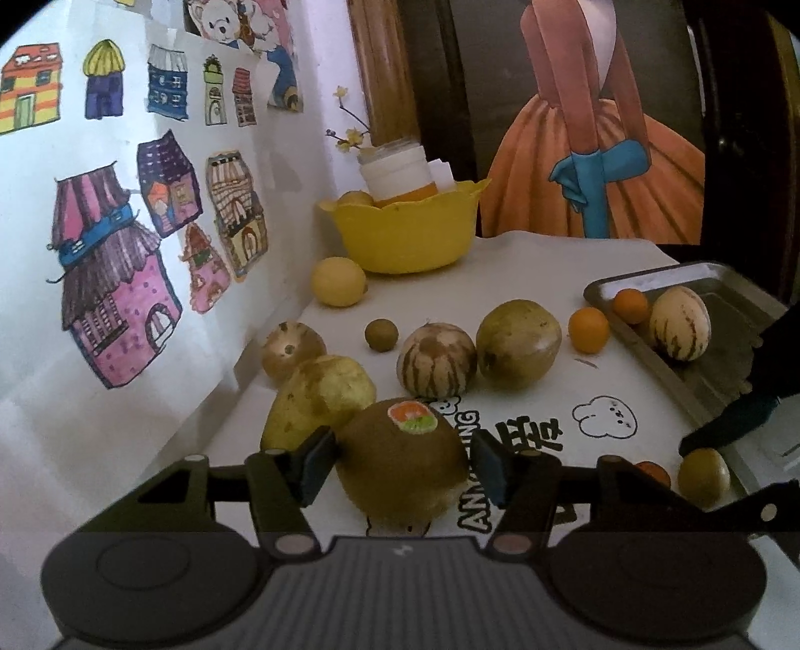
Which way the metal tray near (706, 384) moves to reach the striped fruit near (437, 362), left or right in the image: left.
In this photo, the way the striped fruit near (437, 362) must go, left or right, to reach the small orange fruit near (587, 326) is right.
